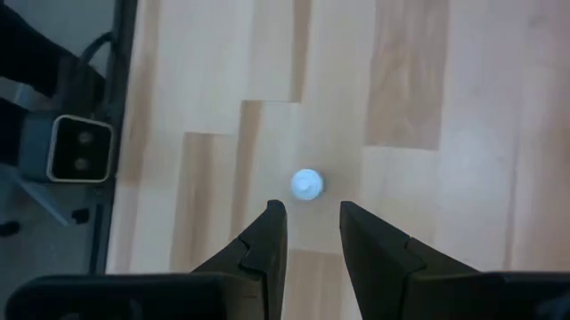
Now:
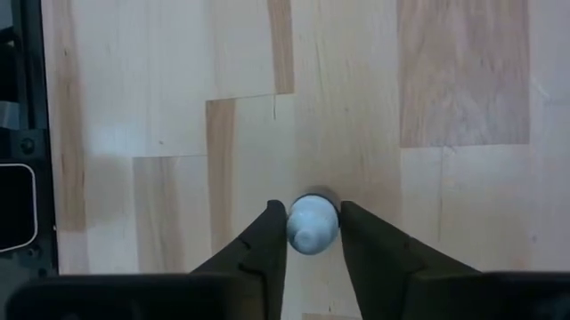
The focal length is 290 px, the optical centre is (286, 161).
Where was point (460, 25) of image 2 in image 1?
[407, 76]
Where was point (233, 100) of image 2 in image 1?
[261, 102]
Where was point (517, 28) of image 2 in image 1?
[438, 83]
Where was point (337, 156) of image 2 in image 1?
[324, 146]
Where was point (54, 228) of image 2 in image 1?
[115, 176]
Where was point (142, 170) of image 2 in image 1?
[190, 141]
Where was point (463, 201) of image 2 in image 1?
[398, 182]
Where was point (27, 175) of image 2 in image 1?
[108, 134]
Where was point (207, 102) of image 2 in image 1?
[243, 101]
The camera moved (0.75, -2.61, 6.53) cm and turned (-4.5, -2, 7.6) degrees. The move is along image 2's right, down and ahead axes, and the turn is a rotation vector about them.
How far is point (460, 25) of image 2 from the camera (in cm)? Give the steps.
Same point in image 1: (407, 76)
Lens distortion: small
With the camera's turn undone = (407, 76) rotated by (4.5, 2, -7.6) degrees = (408, 32)
Shift in x = 408 - 460 = -52 px
Pixels from centre = 408 - 286 = 122 px
Depth = (focal length · move right - pixels from centre · move ahead) / shift = (290 · 0.75 - 122 · 6.53) / (-52) = (217.5 - 796.66) / (-52) = -579.16 / (-52) = 11.1 cm
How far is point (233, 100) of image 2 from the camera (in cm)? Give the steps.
Same point in image 1: (261, 102)
Lens distortion: small
With the camera's turn undone = (261, 102) rotated by (4.5, 2, -7.6) degrees = (262, 81)
Shift in x = 262 - 233 = 29 px
Pixels from centre = 262 - 286 = -24 px
Depth = (focal length · move right - pixels from centre · move ahead) / shift = (290 · 0.75 - (-24) · 6.53) / 29 = (217.5 - (-156.72)) / 29 = 374.22 / 29 = 12.9 cm
